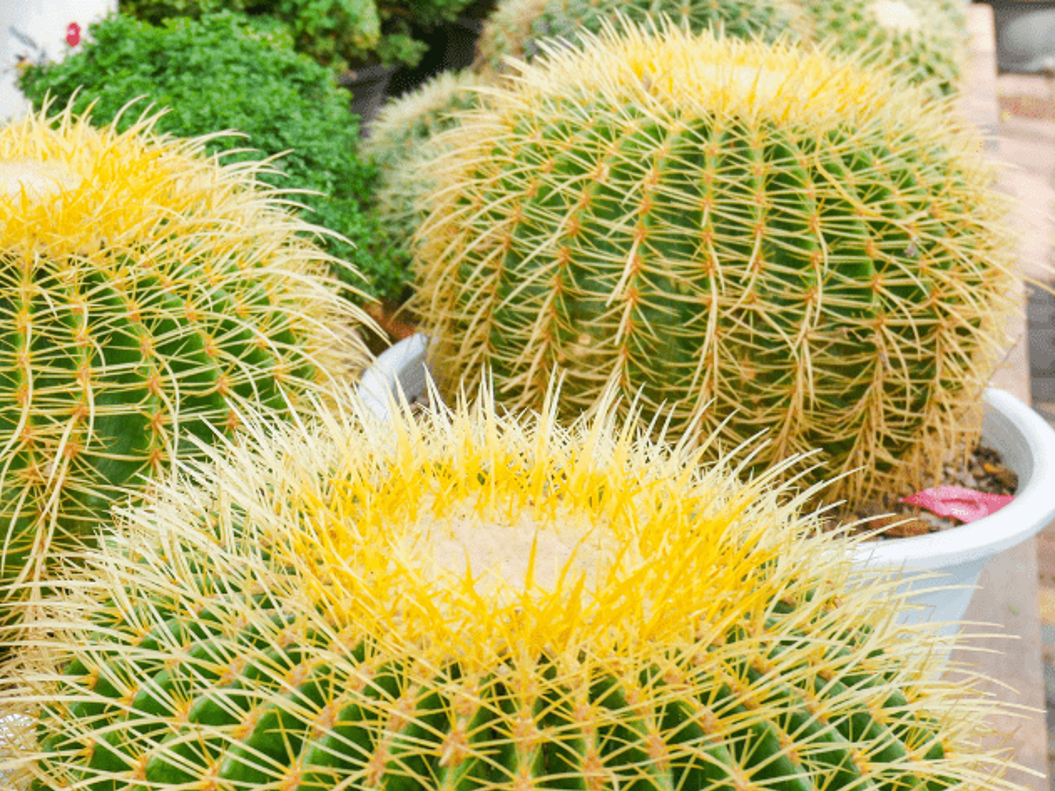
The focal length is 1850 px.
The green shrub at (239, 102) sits one hundred forty centimetres from the camera.
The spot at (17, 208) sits ninety-three centimetres from the camera.
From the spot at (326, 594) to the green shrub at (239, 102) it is seventy-two centimetres.
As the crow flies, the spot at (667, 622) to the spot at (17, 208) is forty centimetres.
